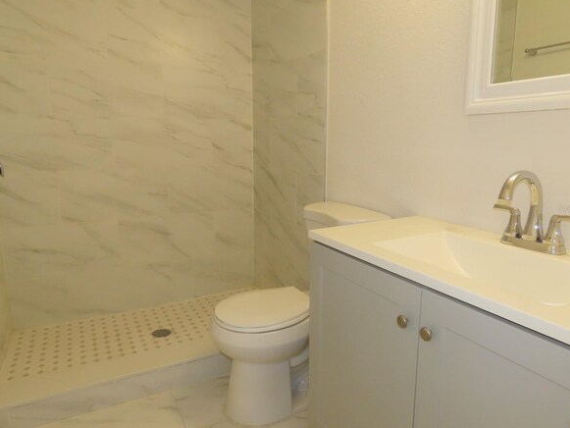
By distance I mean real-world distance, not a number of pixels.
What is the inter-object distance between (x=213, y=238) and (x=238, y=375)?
3.84 feet

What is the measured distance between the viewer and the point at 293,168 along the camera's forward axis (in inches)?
88.8

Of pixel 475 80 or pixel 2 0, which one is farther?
pixel 2 0

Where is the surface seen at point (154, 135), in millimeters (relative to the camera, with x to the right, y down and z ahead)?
(-779, -466, 2387)

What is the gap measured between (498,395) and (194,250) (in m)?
2.12

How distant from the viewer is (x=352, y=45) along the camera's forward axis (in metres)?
1.74

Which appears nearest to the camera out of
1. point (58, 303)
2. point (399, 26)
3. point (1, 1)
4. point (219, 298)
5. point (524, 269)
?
point (524, 269)

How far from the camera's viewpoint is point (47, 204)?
2197mm

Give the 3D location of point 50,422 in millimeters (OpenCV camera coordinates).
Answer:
(-979, 870, 1684)

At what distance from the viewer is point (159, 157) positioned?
2424 millimetres

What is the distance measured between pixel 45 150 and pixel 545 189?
2.27 metres

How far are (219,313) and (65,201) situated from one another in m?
1.23

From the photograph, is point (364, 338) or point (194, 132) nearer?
point (364, 338)

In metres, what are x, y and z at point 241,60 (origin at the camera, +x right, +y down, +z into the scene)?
(-0.28, -0.98, 2.55)

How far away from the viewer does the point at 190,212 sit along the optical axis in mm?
2583

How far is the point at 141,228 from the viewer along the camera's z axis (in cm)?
246

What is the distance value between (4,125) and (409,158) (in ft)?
6.54

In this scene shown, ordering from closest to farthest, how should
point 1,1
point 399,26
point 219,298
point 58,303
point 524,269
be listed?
point 524,269
point 399,26
point 1,1
point 58,303
point 219,298

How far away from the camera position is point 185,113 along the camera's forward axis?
2.45 metres

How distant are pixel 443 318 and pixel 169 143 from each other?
6.51 feet

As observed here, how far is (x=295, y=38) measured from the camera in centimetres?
212

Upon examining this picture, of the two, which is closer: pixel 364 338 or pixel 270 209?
pixel 364 338

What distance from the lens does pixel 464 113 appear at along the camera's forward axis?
1309 mm
